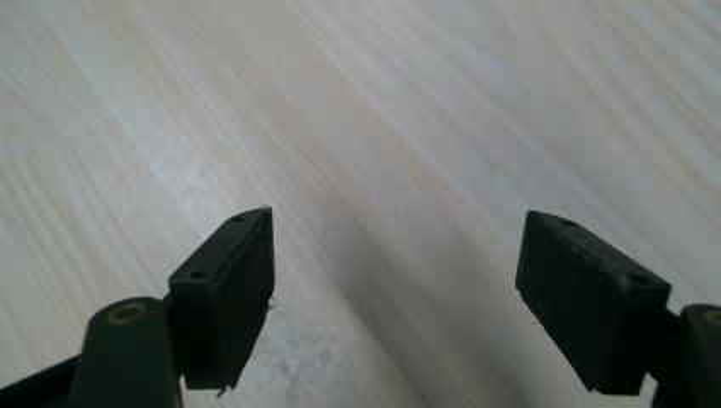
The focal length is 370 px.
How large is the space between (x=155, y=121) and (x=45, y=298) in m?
0.08

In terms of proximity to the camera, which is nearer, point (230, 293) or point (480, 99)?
point (230, 293)

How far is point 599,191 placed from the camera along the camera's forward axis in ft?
0.42

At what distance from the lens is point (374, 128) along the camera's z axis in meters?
0.14

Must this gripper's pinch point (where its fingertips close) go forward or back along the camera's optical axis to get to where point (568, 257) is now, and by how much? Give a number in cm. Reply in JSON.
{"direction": "back", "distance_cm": 3.6}

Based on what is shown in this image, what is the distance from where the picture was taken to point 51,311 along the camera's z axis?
0.14 meters

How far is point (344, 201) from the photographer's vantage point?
13.4cm

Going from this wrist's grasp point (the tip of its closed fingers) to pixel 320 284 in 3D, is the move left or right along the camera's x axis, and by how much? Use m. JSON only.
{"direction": "left", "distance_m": 0.023}

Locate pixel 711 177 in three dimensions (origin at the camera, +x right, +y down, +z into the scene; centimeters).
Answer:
(11.9, -0.9, 12.5)

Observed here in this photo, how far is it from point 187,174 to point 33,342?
0.09 metres

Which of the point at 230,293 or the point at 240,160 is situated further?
the point at 240,160

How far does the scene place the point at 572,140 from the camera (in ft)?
0.42

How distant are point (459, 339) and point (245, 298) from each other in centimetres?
8.1

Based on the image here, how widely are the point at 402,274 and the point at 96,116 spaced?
0.444 feet

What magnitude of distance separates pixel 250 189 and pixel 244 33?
6.2 cm

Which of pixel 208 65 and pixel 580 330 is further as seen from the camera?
pixel 208 65

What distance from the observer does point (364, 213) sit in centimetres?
13.3

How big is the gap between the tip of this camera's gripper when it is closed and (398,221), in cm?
2.0

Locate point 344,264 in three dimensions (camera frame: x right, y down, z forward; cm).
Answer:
(-0.6, 2.2, 13.2)

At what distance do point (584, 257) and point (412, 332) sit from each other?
7.0 cm

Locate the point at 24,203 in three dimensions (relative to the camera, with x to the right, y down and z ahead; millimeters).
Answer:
(-133, 0, 145)

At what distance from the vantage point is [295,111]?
14.0cm

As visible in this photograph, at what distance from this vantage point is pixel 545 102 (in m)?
0.13

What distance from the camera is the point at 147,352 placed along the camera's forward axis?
5.4 centimetres

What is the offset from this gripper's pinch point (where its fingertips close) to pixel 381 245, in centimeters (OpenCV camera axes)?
(-0.1, 0.8, 1.9)
